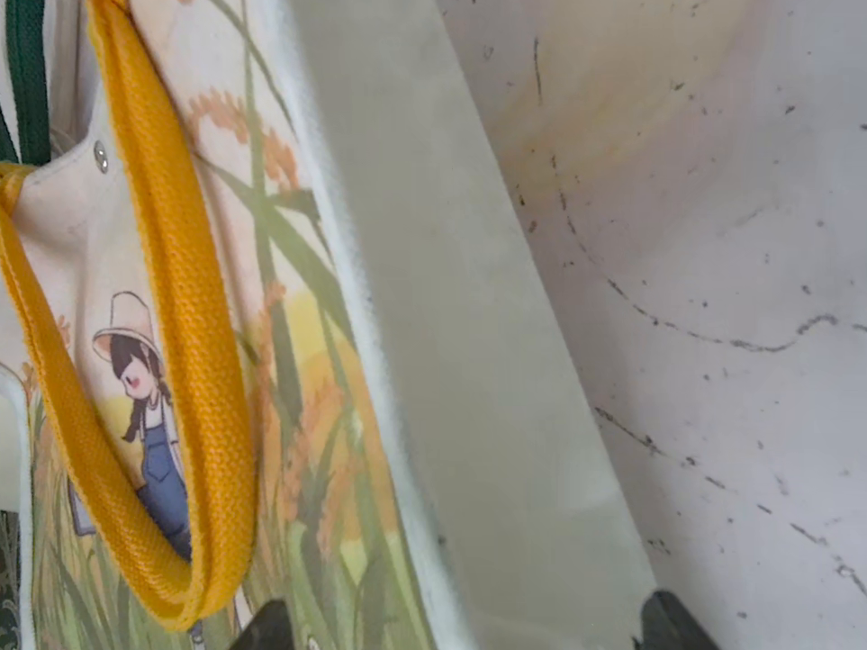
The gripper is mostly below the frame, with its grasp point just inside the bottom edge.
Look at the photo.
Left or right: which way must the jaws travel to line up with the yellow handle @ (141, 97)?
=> left
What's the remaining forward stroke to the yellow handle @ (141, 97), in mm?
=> 97
